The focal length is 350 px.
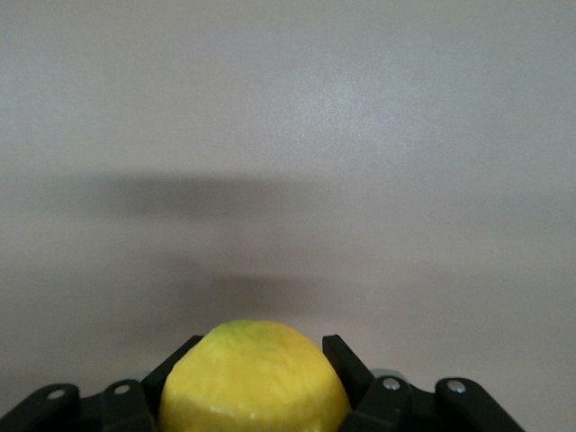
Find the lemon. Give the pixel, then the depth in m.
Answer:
(256, 382), 0.095 m

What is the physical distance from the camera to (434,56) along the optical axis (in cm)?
23.2

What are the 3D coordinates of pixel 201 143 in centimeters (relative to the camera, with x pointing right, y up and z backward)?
(-6.2, 5.2, -24.3)

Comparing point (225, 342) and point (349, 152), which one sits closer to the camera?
point (225, 342)

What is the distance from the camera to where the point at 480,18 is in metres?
0.228

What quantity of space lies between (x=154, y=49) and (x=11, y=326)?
0.770ft

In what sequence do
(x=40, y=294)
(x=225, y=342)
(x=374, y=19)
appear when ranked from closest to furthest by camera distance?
(x=225, y=342)
(x=374, y=19)
(x=40, y=294)

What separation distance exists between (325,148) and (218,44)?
0.328 feet

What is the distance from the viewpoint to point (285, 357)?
0.104 meters

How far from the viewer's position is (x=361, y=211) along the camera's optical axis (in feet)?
0.823

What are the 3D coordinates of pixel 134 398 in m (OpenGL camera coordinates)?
(-0.045, -0.052, -0.099)

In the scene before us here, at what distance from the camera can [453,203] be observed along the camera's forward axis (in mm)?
249

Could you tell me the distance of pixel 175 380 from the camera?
11.0 cm

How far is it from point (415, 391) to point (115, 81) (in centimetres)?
25.1

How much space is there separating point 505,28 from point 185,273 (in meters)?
0.278

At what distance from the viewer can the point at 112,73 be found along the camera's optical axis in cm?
23.5

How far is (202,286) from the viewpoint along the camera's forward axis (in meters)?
0.260

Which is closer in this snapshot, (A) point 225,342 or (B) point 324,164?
(A) point 225,342
